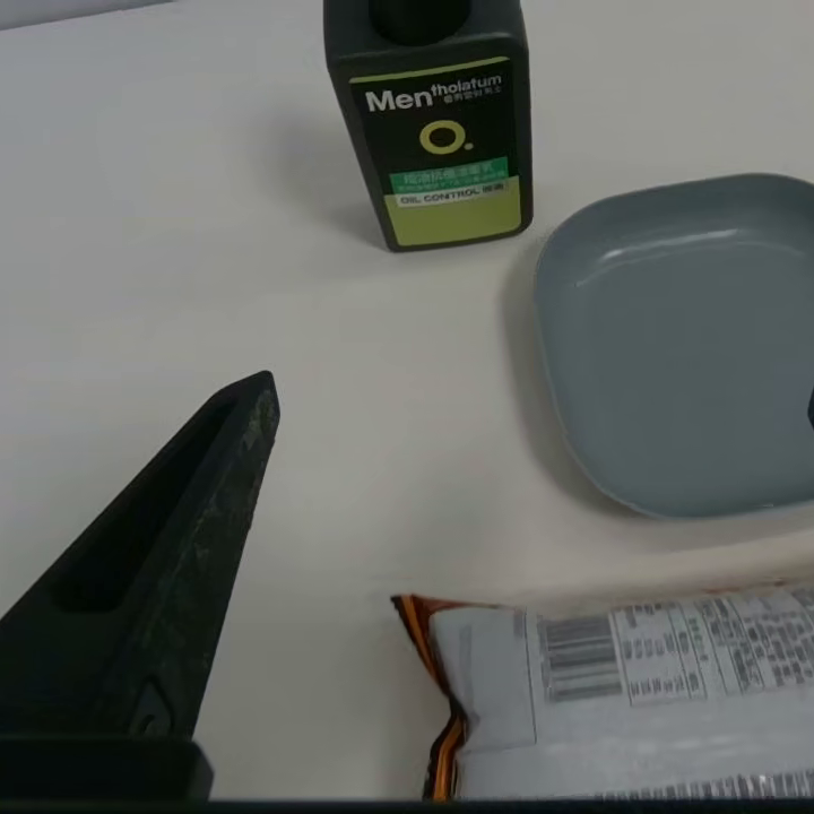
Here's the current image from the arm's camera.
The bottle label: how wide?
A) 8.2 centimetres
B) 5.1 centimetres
B
